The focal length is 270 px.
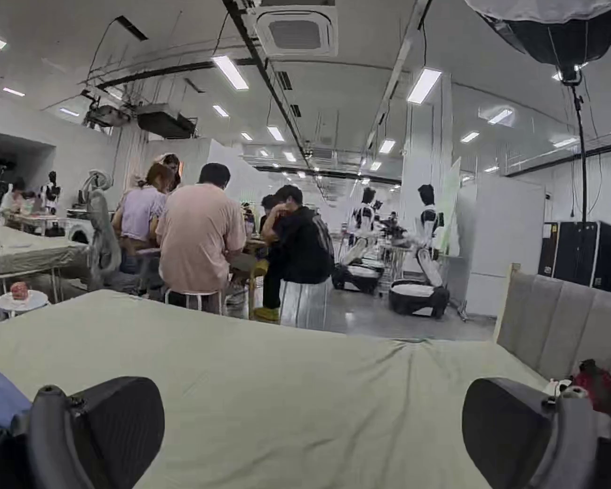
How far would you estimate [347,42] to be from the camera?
477.6 centimetres

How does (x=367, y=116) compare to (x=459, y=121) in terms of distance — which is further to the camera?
(x=367, y=116)

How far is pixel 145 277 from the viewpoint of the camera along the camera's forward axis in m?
1.655

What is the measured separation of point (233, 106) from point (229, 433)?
873.2 cm

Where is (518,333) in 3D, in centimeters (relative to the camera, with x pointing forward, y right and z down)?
(83.8, 88.4, 36.8)

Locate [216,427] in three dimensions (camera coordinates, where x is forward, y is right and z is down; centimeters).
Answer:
(45.5, -19.0, 38.1)

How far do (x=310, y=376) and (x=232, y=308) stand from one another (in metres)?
2.094

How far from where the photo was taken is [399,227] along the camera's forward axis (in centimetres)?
284.5

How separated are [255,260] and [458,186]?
2.884 m

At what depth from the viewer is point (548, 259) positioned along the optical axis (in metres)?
3.266

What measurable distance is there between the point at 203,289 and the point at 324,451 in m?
1.248

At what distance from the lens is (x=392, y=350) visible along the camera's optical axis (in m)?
0.936

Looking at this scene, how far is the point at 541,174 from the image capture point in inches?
227.65

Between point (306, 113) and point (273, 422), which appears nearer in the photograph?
point (273, 422)

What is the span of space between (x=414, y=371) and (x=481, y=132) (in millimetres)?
8218

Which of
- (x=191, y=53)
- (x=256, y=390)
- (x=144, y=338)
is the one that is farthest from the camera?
(x=191, y=53)

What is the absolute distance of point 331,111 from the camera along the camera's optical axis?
25.765ft

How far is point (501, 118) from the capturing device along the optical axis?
5586 millimetres

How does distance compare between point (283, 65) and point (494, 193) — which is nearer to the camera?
point (494, 193)

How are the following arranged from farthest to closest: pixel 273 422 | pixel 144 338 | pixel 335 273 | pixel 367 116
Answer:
pixel 367 116 → pixel 335 273 → pixel 144 338 → pixel 273 422

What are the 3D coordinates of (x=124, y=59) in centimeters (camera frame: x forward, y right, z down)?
(503.6, -495.8, -501.5)

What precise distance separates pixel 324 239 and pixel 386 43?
203.85 inches

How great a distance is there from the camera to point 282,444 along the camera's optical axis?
0.436 metres
